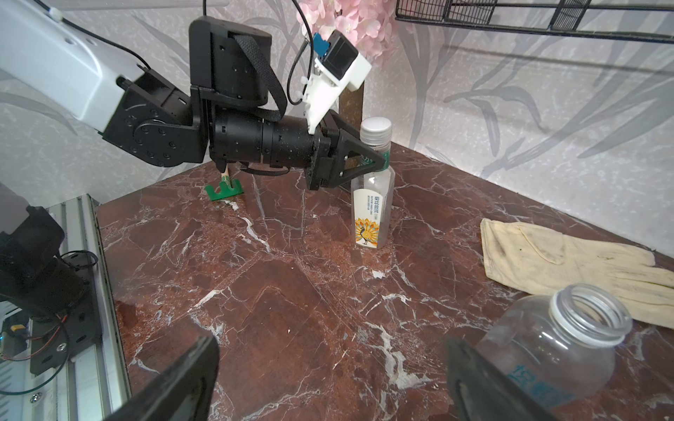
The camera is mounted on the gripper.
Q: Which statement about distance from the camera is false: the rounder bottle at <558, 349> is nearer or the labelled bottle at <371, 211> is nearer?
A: the labelled bottle is nearer
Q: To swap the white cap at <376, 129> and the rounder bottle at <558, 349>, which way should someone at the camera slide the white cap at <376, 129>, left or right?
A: right
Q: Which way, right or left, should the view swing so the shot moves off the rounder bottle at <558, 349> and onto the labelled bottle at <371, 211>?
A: left
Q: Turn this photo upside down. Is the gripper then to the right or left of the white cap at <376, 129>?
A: right
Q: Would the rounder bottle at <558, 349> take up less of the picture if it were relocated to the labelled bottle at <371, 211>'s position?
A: yes
